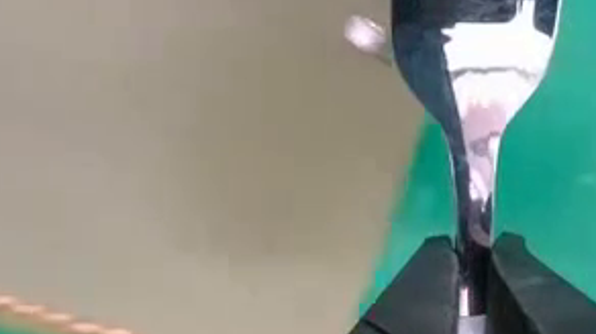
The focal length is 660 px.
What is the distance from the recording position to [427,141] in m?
0.15

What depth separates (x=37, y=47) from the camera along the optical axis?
160 mm

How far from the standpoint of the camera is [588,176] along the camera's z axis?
15.1 cm

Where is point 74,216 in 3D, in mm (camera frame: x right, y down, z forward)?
(-50, 11, 164)

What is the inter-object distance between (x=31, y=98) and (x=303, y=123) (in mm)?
61

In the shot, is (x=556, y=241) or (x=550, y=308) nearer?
(x=550, y=308)

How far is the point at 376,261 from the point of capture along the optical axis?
0.502ft

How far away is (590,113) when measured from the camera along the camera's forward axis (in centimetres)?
14.9

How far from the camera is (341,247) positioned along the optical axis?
0.504ft

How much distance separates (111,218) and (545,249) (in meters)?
0.10

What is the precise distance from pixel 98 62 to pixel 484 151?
9.5 cm

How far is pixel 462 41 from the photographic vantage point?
9.9cm

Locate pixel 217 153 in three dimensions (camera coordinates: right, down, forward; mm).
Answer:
(-17, -3, 156)

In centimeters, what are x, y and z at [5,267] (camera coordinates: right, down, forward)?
(-6.7, 2.3, 16.9)

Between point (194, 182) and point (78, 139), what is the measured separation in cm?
2.8

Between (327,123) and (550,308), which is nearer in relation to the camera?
(550,308)

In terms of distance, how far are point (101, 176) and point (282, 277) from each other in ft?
0.15

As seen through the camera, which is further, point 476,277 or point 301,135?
point 301,135

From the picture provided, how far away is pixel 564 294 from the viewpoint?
3.05 inches

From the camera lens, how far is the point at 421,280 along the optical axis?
0.277ft

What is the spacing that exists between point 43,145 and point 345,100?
2.73 inches
